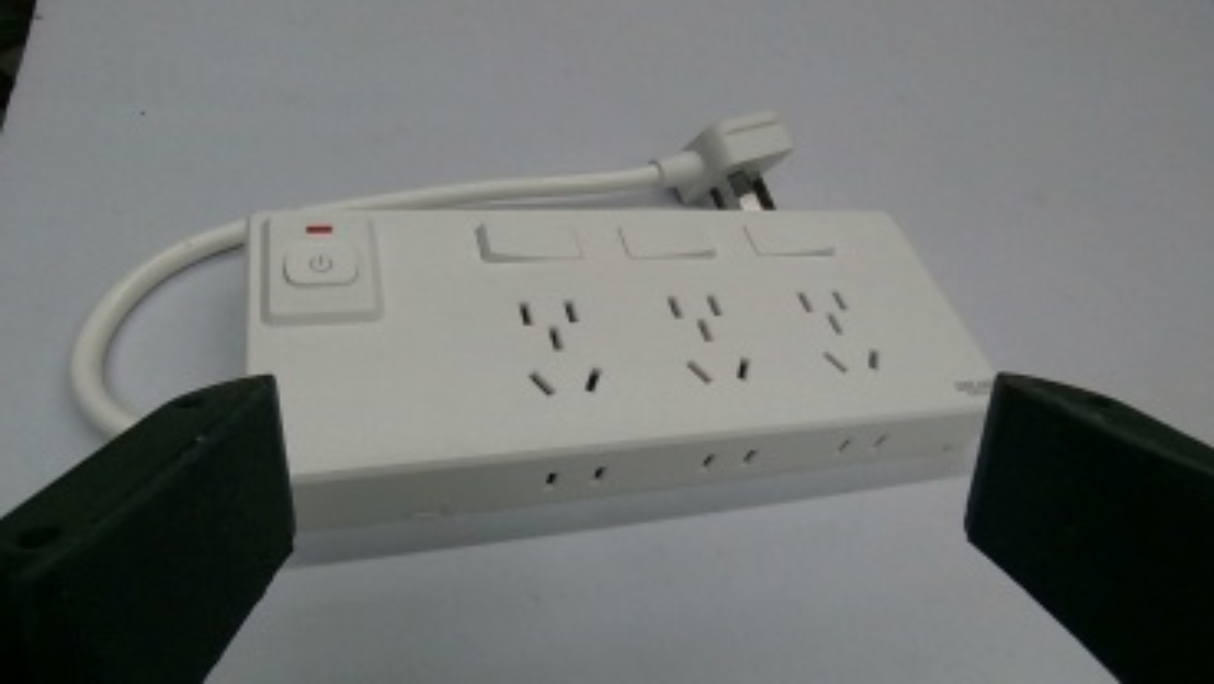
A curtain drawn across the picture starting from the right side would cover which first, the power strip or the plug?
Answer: The plug.
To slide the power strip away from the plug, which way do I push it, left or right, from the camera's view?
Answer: Left.
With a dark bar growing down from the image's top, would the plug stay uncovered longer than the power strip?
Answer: No.
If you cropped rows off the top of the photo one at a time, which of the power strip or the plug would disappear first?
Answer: The plug.
